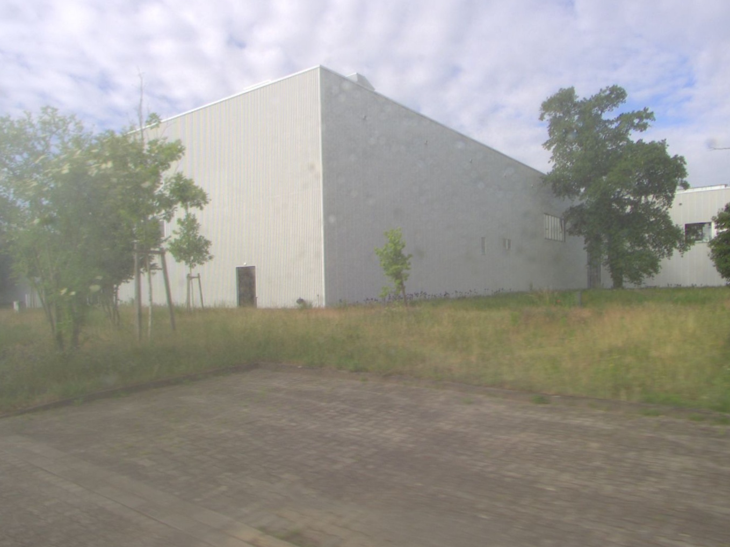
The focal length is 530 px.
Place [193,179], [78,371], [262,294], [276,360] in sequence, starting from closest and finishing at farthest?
[78,371] → [276,360] → [193,179] → [262,294]

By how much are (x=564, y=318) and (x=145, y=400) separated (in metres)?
10.0

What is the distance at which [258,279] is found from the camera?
36033 mm

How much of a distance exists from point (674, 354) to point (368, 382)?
192 inches

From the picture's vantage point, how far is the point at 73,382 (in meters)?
7.46

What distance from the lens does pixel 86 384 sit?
7387 millimetres

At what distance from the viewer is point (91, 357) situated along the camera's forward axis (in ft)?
25.6

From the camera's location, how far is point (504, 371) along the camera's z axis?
778 cm

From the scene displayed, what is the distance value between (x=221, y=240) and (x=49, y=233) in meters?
30.7

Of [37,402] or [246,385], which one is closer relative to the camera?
[37,402]

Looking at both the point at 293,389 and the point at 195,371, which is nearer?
the point at 293,389

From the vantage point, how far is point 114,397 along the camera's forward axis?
24.2ft

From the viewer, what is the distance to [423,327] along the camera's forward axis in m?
13.4

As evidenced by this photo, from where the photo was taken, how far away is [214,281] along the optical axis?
39.0m

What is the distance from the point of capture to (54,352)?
822cm

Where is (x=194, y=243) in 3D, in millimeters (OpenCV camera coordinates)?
(-7906, -1317, 24704)

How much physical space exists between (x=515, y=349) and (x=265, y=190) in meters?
28.0

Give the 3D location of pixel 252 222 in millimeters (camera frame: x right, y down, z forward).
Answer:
(-7702, -3317, 36417)

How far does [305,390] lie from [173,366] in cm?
252

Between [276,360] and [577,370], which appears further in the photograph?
[276,360]

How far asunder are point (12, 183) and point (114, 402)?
3.75 m

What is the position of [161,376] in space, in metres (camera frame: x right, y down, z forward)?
(-3.13, 1.53, 8.15)

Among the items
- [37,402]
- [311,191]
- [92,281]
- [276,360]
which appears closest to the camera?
[37,402]
